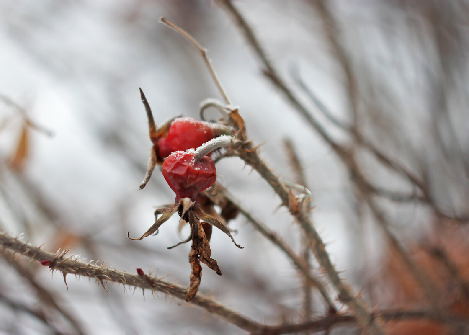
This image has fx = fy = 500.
Report the depth value at the thorny branch at (274, 241). (in mm) -> I'd say 157 mm.
the depth at the brown withered leaf at (202, 244)? (in mm) -> Somewhere near 128 mm.
Estimate how far from the lens the red rosehip fruit at (185, 135) is. (in mm) -> 141 mm.
Give the 3D distance separating the brown withered leaf at (202, 244) and the red rosehip fruit at (185, 135). (in mm) -> ~32 mm
For this image, determine the depth of the spot at (179, 178). (in mm) -> 129 mm, roughly.
The spot at (312, 240): less than 190 mm from camera? -> Yes
